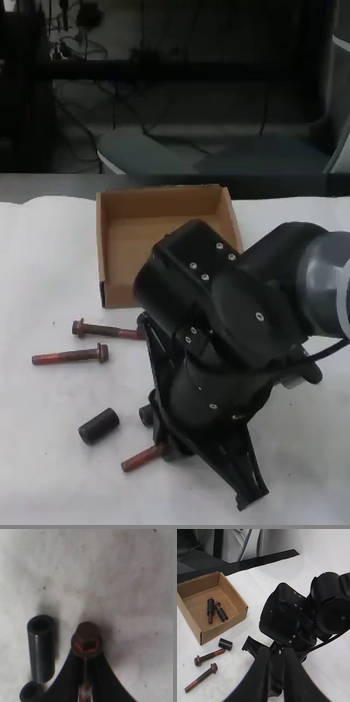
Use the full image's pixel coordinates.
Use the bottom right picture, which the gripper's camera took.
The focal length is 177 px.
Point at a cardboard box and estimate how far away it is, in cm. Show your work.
Pixel: (226, 621)
Opposite edges: (184, 617), (234, 588)
Span in the image = sqrt((234 - 184)^2 + (617 - 588)^2) = 58 px
Real span ≈ 14.8 cm
Depth = focal length * real span / span in the image = 177 * 14.8 / 58 = 45.2 cm
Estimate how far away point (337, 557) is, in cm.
69.6
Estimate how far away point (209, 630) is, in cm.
39.4
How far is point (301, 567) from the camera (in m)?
0.783
